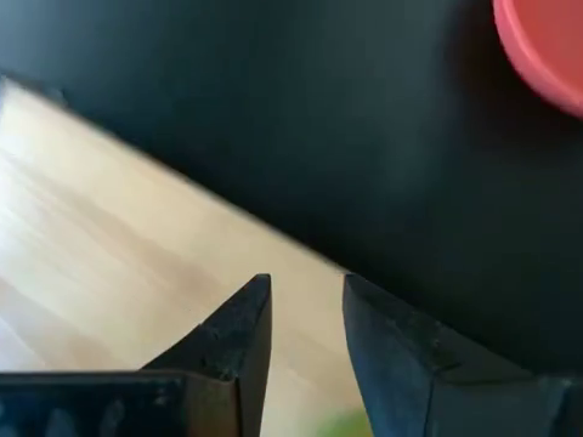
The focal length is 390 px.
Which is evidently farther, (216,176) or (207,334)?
(216,176)

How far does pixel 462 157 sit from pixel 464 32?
74 millimetres

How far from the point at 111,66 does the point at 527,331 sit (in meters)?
0.337

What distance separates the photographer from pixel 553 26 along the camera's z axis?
21.2 cm

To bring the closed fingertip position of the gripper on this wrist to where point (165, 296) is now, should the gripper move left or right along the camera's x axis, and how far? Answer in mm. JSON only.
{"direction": "left", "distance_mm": 85}

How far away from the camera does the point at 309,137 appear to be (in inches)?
10.37

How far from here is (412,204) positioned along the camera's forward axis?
0.258 meters

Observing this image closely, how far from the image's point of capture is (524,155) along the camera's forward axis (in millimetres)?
243

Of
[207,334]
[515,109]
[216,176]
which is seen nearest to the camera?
[207,334]

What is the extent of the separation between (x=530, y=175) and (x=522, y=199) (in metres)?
0.015

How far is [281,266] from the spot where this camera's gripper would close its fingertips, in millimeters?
124

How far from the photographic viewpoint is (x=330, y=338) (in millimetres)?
232

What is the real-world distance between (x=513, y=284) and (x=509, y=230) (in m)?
0.035

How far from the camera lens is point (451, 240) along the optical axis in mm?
256

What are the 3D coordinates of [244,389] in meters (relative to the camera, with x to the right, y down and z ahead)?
(-0.007, 0.027, 0.062)

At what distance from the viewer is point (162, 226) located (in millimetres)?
241

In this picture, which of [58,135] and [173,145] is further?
[173,145]

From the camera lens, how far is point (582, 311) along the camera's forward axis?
9.71 inches

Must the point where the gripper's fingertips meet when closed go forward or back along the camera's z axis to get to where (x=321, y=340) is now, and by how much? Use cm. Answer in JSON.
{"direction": "forward", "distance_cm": 12.4}

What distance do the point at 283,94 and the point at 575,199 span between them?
0.189 m

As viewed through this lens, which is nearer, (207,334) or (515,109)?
(207,334)

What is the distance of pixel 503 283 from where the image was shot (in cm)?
25.4

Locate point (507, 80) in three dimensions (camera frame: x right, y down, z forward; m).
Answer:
(0.128, -0.082, 0.240)

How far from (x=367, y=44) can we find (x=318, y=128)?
5.9 cm

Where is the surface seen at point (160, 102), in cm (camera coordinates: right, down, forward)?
(-9.4, -8.3, 27.8)

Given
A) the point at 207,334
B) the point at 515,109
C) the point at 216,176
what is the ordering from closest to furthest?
the point at 207,334, the point at 515,109, the point at 216,176

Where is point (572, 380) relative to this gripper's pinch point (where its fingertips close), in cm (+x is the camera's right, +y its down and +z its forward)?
(2.1, -0.5, -7.3)
